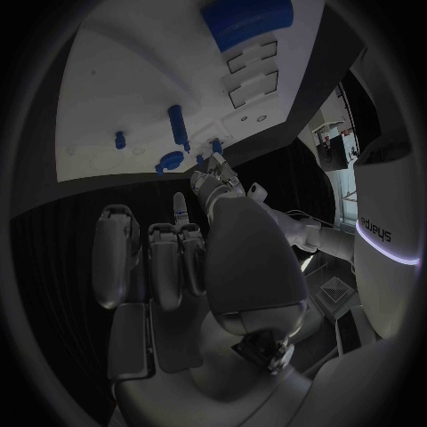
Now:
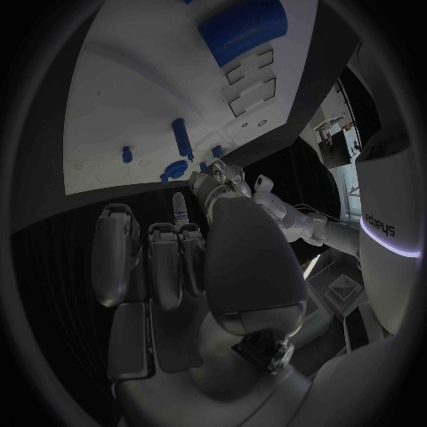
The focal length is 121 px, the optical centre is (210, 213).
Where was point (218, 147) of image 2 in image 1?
[216, 140]
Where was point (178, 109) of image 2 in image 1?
[175, 95]
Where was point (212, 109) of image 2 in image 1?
[210, 99]
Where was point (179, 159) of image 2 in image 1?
[175, 150]
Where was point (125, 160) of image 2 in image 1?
[118, 146]
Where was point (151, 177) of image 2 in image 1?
[145, 167]
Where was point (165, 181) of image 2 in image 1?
[160, 173]
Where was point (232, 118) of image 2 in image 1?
[231, 110]
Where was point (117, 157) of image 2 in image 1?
[111, 143]
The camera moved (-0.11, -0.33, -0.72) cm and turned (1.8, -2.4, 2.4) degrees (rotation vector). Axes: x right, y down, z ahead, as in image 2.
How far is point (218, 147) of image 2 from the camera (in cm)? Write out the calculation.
Same point in image 1: (216, 140)
Lens distortion: too large to triangulate
Depth ≈ 29.5 cm
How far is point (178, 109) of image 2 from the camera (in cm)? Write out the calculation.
Same point in image 1: (175, 95)
Lens distortion: too large to triangulate
Depth ≈ 12.1 cm
